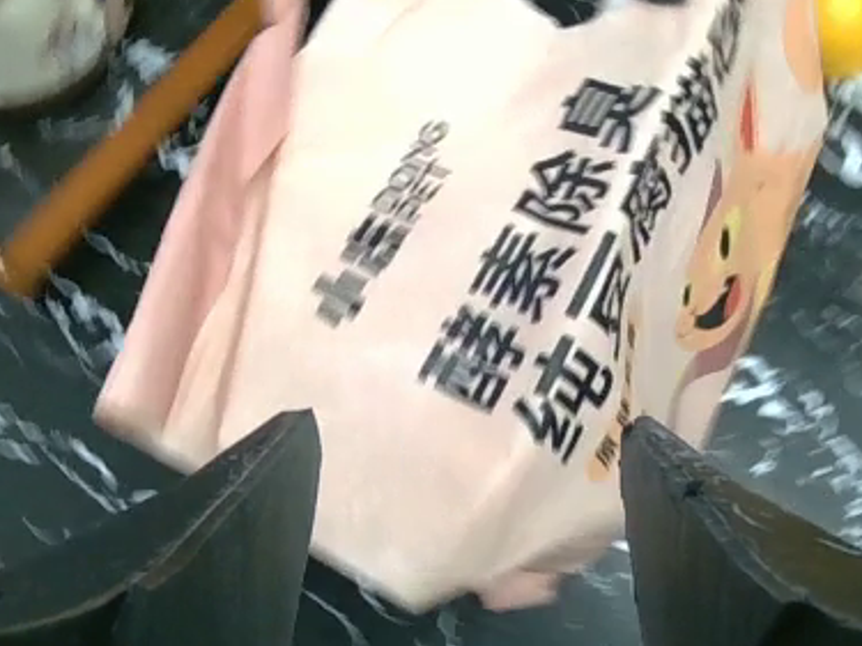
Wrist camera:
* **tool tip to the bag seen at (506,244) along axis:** 9.0 cm
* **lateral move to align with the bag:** right 0.9 cm
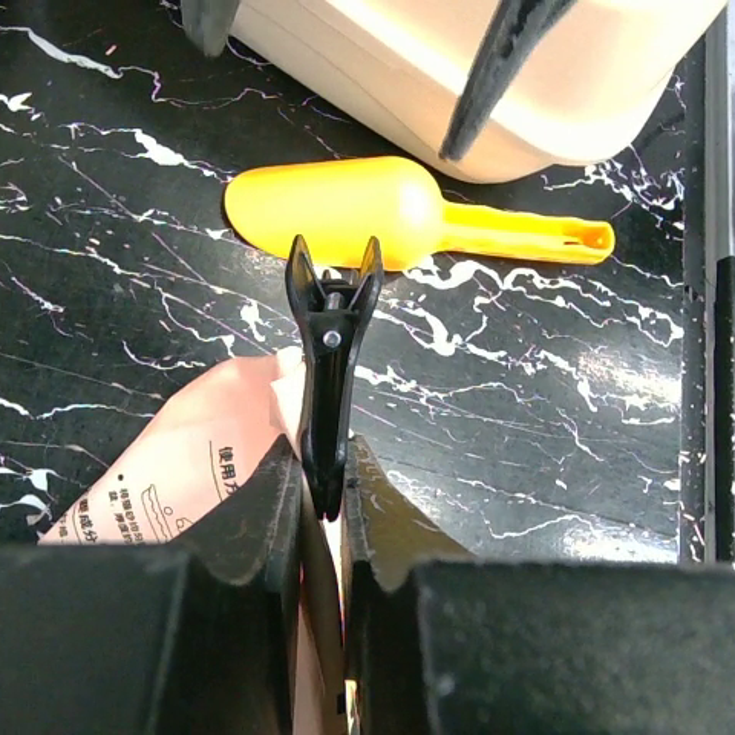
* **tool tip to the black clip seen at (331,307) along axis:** 2.7 cm
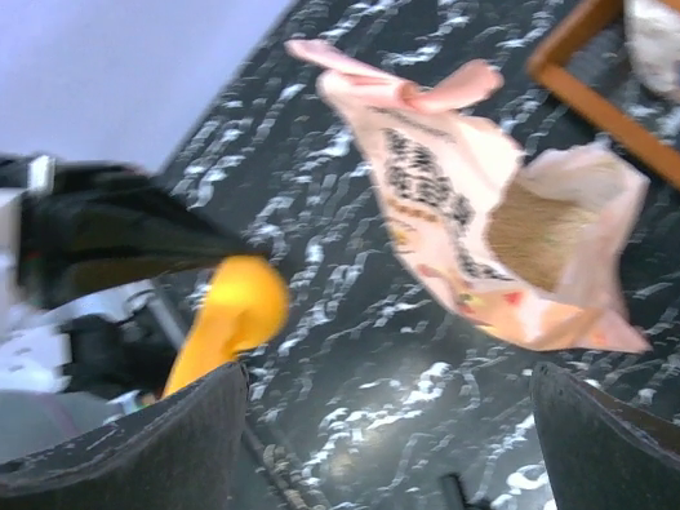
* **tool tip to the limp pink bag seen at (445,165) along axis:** 19.5 cm
